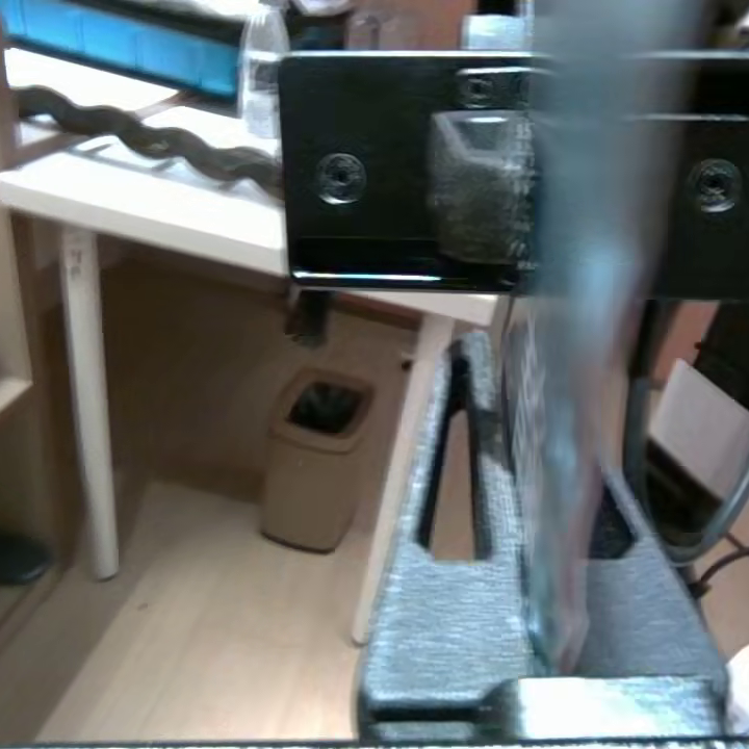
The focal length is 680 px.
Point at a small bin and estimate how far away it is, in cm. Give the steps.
Pixel: (312, 482)
Edge pixels: (301, 549), (327, 372)
Size in pixels = √((327 - 301)² + (549 - 372)²) = 179 px
Real size ≈ 34.8 cm
Depth = focal length · real size / size in pixels = 680 · 34.8 / 179 = 132.2 cm
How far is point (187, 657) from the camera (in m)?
1.10
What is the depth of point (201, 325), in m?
1.89
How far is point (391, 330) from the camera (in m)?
2.12
